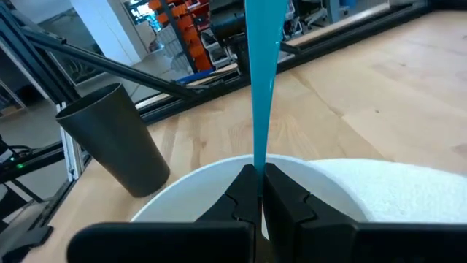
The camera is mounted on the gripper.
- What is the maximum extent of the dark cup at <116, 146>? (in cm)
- 14.2 cm
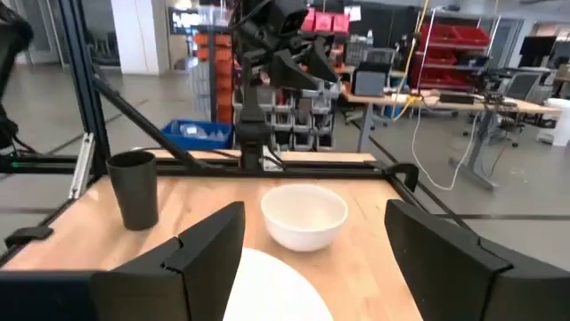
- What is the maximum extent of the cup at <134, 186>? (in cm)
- 14.4 cm
